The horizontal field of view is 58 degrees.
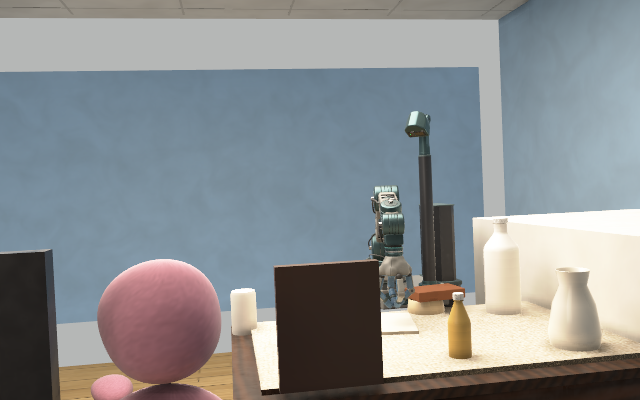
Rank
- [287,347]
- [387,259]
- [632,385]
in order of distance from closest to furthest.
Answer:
1. [287,347]
2. [632,385]
3. [387,259]

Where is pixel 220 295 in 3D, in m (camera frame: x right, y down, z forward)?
(-1.114, 1.070, 6.445)

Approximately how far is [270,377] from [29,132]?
5.663 meters

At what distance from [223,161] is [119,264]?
5.219 ft

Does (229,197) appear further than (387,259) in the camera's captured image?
Yes

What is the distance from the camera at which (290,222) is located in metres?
6.558

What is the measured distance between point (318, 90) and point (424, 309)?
488.3cm

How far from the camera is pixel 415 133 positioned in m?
2.276

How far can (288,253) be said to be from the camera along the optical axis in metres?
6.560

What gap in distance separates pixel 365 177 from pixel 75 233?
3.258m

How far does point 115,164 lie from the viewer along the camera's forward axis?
624.4 centimetres

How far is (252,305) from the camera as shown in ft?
6.222

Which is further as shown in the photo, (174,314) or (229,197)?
(229,197)

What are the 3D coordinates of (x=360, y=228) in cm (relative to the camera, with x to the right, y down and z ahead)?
(47.1, 33.1, 668.9)

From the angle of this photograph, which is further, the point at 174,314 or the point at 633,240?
the point at 633,240

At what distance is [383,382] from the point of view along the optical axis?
1.330 metres

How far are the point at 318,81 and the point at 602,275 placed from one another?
5196 mm

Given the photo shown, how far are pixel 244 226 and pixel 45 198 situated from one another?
212.8cm

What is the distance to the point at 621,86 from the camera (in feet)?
11.203

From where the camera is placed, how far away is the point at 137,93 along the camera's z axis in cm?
626.9

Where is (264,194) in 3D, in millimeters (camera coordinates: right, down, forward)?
(-627, -62, 6506)

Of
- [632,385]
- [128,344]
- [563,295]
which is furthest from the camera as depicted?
[563,295]

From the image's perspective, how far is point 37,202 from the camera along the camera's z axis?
6.124 meters
